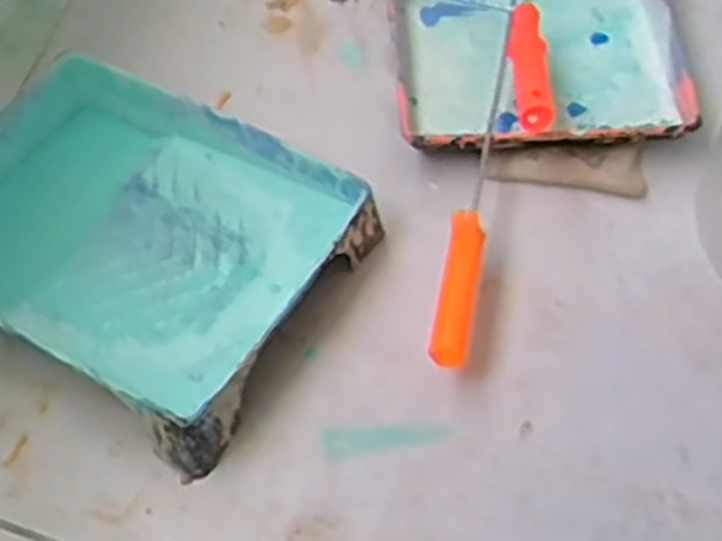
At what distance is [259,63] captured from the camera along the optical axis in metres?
0.97

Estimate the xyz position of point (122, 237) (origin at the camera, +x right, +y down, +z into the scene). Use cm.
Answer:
(-20.6, -2.8, 81.4)

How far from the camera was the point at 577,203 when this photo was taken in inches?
34.05

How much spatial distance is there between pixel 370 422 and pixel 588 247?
0.846 ft

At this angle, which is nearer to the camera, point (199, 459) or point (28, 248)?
point (199, 459)

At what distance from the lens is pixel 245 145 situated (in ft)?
2.74

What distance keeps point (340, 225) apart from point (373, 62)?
242 mm

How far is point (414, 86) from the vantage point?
914 mm

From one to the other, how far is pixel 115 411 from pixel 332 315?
0.19 metres

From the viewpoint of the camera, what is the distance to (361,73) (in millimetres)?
966

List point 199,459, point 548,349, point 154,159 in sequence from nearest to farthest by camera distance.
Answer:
1. point 199,459
2. point 548,349
3. point 154,159

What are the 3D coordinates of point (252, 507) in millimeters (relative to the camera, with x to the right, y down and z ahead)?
(-80, 175, 702)

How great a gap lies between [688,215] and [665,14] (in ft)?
0.67

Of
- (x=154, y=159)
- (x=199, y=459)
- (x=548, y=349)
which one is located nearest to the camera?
(x=199, y=459)

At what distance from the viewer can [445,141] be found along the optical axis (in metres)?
0.85

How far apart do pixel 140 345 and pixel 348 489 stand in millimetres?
196

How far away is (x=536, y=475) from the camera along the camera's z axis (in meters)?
0.72

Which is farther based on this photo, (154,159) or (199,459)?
(154,159)

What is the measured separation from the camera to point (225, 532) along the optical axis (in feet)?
2.27

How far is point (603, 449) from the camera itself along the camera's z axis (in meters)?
0.73

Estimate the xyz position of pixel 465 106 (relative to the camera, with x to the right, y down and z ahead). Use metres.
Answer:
(0.096, -0.152, 0.890)

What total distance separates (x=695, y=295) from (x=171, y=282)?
1.410ft
